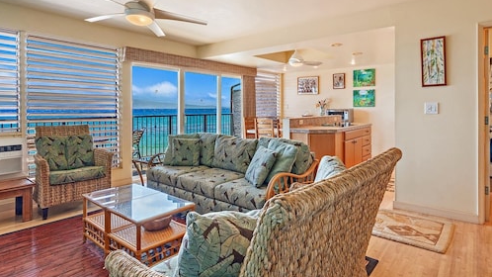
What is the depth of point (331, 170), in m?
1.424
